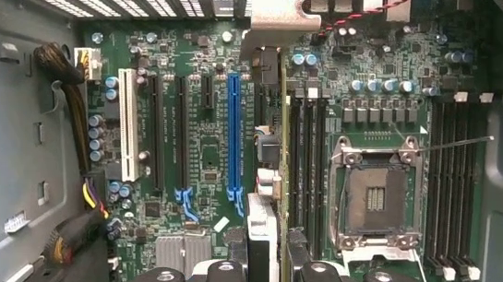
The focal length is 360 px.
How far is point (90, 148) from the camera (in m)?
0.285
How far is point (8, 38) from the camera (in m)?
0.198
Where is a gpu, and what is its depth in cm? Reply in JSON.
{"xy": [263, 237], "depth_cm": 12.9}
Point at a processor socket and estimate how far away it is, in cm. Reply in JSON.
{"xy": [374, 199], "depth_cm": 29.8}
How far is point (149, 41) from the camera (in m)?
0.281
